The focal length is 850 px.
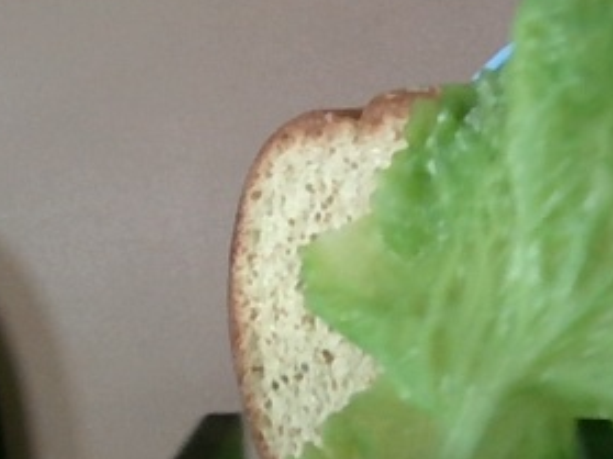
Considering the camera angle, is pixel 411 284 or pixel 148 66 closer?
pixel 411 284

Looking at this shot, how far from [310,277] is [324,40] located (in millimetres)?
107

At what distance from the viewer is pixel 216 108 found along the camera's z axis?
0.306m

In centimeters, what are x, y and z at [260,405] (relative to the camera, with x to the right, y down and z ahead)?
(-1.0, 4.4, 22.3)

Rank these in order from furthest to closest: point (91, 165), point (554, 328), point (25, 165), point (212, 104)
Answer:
1. point (25, 165)
2. point (91, 165)
3. point (212, 104)
4. point (554, 328)

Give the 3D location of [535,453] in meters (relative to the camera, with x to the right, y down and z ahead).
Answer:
(0.041, 0.040, 0.152)

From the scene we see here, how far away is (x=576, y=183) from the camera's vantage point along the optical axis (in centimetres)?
15.2

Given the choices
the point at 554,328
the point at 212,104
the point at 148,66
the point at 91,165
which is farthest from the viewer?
the point at 91,165

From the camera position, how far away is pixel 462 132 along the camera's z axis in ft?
0.550

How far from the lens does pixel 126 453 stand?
1.179 feet

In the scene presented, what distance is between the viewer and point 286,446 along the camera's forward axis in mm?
217

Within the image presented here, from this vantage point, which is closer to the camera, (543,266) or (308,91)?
(543,266)

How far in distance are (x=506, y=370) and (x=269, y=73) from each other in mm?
158

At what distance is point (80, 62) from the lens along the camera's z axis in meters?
0.359

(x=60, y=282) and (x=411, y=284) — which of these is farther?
(x=60, y=282)

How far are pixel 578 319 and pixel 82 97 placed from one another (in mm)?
258

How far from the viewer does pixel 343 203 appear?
0.199 metres

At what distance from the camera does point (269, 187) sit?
219 mm

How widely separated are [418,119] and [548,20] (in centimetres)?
3.7

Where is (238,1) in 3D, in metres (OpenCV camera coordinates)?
(-0.023, -0.078, 0.294)

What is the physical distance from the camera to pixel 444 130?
0.557ft

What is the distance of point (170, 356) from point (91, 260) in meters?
0.057
